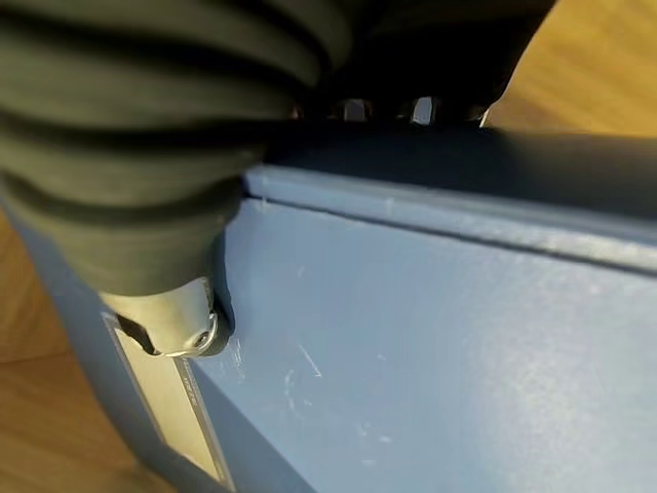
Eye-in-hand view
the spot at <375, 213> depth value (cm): 5.5
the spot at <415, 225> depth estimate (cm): 5.3
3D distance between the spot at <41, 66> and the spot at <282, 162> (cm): 4.0
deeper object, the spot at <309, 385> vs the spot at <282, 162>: spot at <309, 385>
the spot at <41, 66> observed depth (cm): 4.8
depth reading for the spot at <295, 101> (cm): 6.7
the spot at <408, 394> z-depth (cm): 6.8
